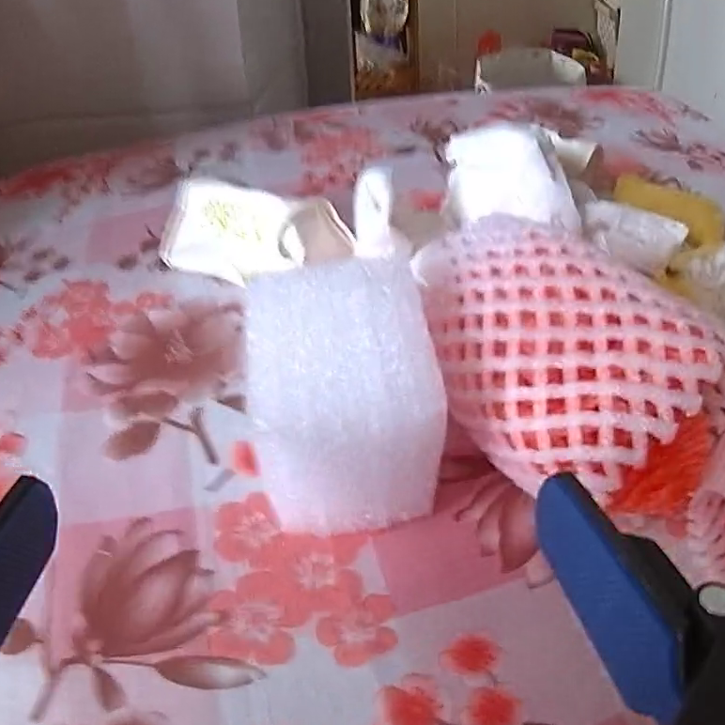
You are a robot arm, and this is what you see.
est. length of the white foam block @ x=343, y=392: 86 mm
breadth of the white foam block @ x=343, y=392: 51 mm
